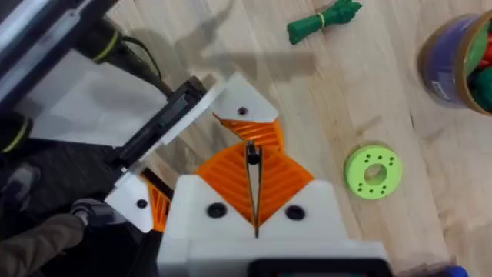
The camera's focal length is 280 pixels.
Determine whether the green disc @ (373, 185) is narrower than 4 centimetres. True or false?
False.

